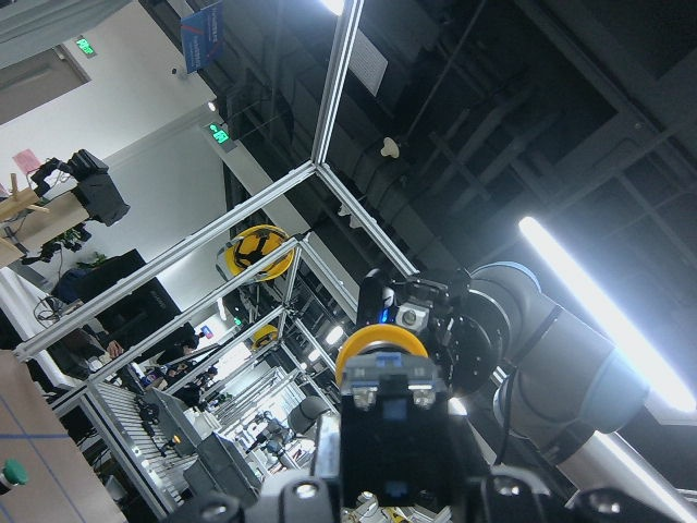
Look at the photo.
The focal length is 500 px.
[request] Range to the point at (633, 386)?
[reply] The depth is 45.7 centimetres.
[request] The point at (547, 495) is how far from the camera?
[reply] Roughly 11.4 centimetres from the viewpoint.
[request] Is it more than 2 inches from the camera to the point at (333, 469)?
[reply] yes
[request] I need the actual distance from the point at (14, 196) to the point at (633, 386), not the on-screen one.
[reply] My estimate is 110.5 centimetres.
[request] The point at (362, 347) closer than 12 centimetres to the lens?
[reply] no
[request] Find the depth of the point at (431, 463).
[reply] Close to 13.9 centimetres.
